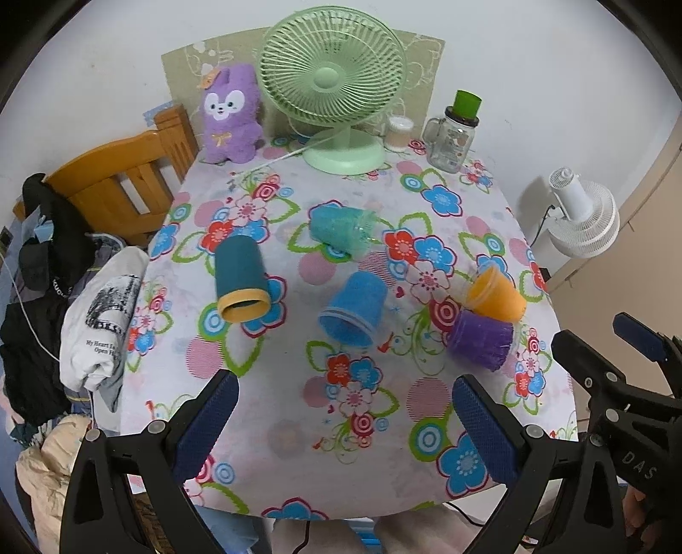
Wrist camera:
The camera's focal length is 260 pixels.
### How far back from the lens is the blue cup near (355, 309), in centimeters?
27 centimeters

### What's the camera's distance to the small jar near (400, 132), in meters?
0.48 meters

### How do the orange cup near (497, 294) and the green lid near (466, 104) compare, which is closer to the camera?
the orange cup

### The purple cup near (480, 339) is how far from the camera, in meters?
0.28 meters

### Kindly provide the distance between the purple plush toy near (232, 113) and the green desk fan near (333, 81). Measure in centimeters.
25 centimeters

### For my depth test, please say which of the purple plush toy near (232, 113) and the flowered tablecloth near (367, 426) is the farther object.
the purple plush toy

